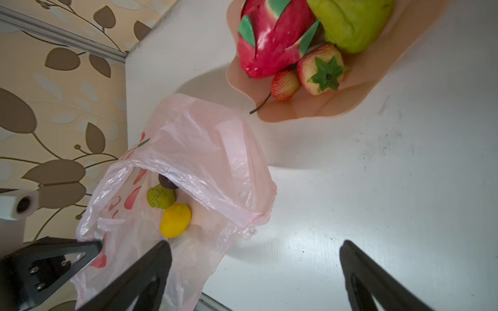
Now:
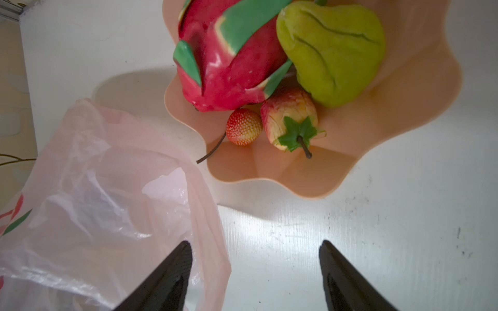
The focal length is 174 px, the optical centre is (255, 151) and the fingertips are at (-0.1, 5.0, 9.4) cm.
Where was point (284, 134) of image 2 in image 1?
[316, 73]
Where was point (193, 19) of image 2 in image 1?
[251, 5]
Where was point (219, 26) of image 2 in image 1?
[268, 1]
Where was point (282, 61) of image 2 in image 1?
[312, 21]
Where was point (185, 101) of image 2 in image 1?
[241, 71]
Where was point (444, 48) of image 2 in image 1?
out of view
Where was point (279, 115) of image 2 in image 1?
[311, 60]
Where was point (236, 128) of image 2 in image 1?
[278, 83]
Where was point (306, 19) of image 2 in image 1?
out of view
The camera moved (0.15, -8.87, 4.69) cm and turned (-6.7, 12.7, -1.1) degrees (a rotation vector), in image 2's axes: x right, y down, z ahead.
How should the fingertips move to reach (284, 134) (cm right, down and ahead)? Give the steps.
Match in image 1: (316, 73)
Lens distortion: small, but non-square pixels can throw off triangulation
Estimated depth: about 14.5 cm
Right of the camera = (x - centre x) * depth / focal length = (284 - 255) * 14.5 / 174 = 2.4 cm
Down from the camera = (y - centre y) * depth / focal length = (134 - 151) * 14.5 / 174 = -1.4 cm
Offset = (right, down, depth) - fingertips = (2.4, -1.4, 14.5) - (-0.1, 5.0, 9.4) = (2.5, -6.4, 5.1) cm
Between the fingers? no
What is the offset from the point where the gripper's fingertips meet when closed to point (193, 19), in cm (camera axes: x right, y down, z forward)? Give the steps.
Match in image 1: (251, 5)
Lens distortion: small, but non-square pixels can throw off triangulation
Estimated depth: about 12.3 cm
Right of the camera: about -4.4 cm
Down from the camera: about -8.8 cm
Offset = (right, down, depth) - fingertips = (-4.4, -8.8, 12.3) - (-0.1, 5.0, 9.4) = (-4.3, -13.8, 2.9) cm
Between the fingers? no
